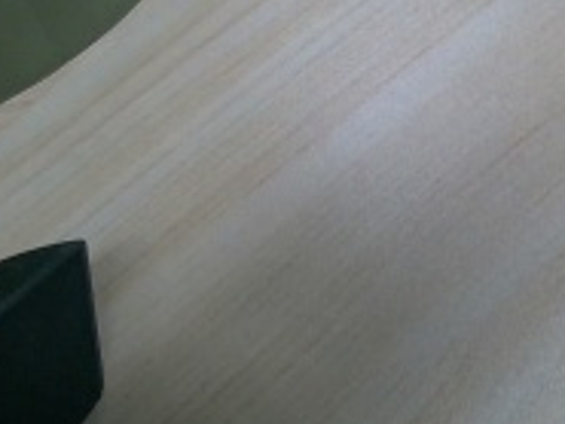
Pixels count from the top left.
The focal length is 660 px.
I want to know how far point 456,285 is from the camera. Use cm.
10.0cm

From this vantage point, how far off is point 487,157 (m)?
0.110m

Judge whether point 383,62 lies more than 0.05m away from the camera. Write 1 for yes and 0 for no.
1

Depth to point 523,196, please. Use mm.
106mm

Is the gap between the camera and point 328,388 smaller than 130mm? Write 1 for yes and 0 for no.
1

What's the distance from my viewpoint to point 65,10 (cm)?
12.1cm

